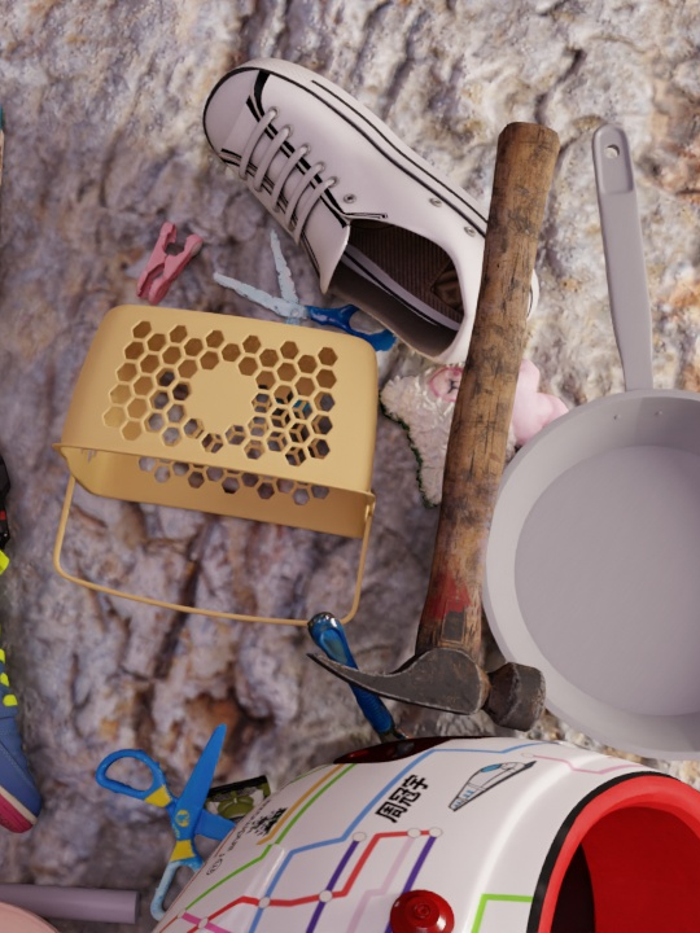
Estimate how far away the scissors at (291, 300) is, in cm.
78.1
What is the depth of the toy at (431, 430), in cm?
74.4
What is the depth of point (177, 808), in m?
0.704
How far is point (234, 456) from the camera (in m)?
0.638
